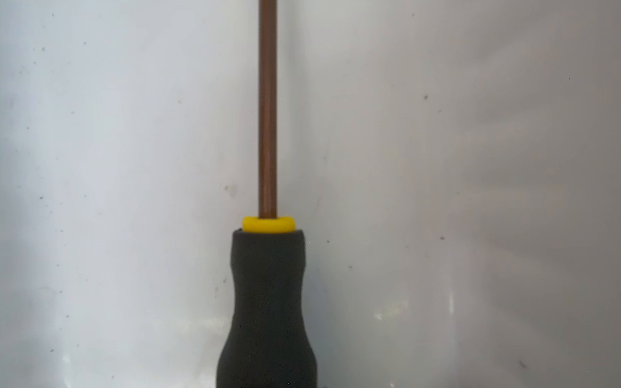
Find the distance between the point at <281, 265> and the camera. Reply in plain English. Close to 8.7 centimeters.
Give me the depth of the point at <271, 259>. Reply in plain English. 8.6 centimeters.
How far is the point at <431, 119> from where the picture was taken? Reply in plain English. It's roughly 10.6 centimeters from the lens.
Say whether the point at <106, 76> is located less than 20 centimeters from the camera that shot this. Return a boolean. true
